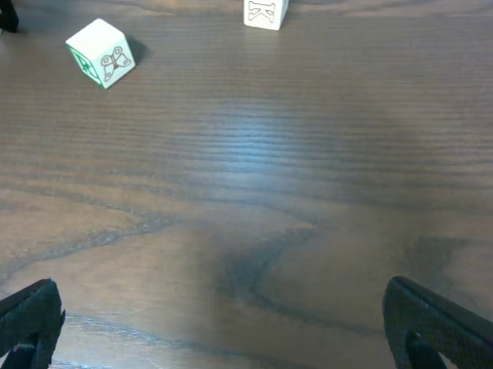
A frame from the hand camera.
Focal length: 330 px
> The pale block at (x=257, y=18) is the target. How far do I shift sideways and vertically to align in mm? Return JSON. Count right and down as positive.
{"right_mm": 30, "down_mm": -80}
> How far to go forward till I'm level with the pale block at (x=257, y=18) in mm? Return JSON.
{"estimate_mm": 212}
